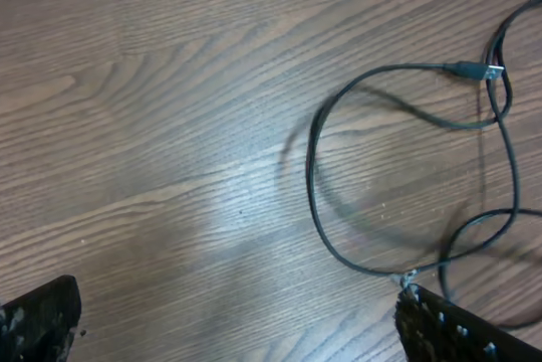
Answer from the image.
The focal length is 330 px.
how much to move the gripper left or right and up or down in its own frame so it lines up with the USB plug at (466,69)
Right by 21.8 cm / up by 3.2 cm.
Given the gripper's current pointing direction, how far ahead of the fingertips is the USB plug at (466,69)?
26.1 cm.
